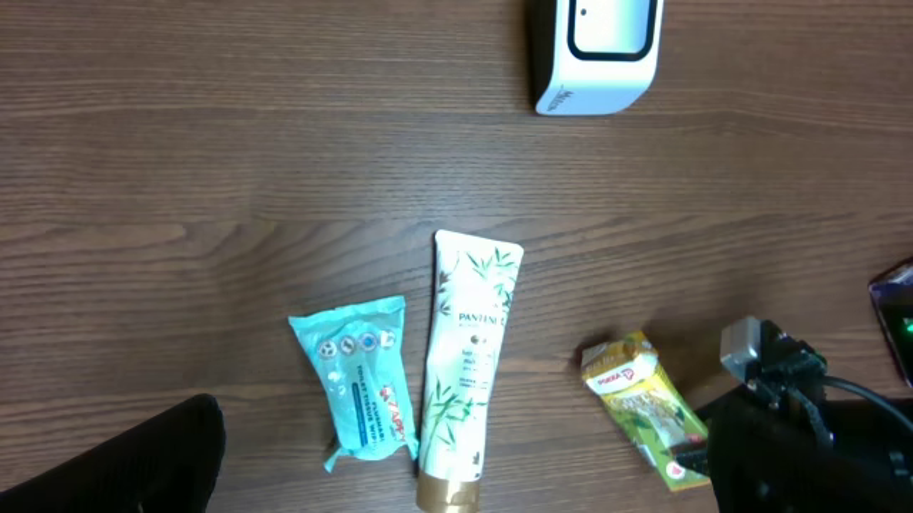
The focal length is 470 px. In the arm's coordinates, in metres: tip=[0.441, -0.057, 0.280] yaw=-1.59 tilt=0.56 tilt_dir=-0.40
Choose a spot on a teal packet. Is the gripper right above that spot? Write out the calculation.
Teal packet: pixel (350, 335)
Going straight down, the gripper lands at: (377, 321)
Gap right in the image: about -0.020 m
Gap up in the image: about -0.010 m
Image right, in the arm's axes = (cos(yaw), sin(yaw)) = (cos(-1.59), sin(-1.59)) = (-0.019, -1.000)
Image up, in the arm's axes = (-sin(yaw), cos(yaw)) = (1.000, -0.019)
Move = gap right * image right + gap up * image up = -0.020 * (-0.019, -1.000) + (-0.010) * (1.000, -0.019) = (-0.010, 0.020) m
New position = tip + move = (0.441, -0.057) + (-0.010, 0.020) = (0.431, -0.037) m
Distance to move = sqrt((-0.010)^2 + 0.020^2) = 0.022 m
Lined up (within 0.02 m)? 0.022 >= 0.02, so no
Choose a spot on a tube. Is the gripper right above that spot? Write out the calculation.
Tube: pixel (477, 261)
Going straight down, the gripper lands at: (377, 321)
Gap right in the image: about 0.079 m
Gap up in the image: about 0.048 m
Image right, in the arm's axes = (cos(yaw), sin(yaw)) = (cos(-1.59), sin(-1.59)) = (-0.019, -1.000)
Image up, in the arm's axes = (-sin(yaw), cos(yaw)) = (1.000, -0.019)
Move = gap right * image right + gap up * image up = 0.079 * (-0.019, -1.000) + 0.048 * (1.000, -0.019) = (0.046, -0.080) m
New position = tip + move = (0.441, -0.057) + (0.046, -0.080) = (0.487, -0.137) m
Distance to move = sqrt(0.046^2 + (-0.080)^2) = 0.092 m
Lined up (within 0.02 m)? 0.092 >= 0.02, so no
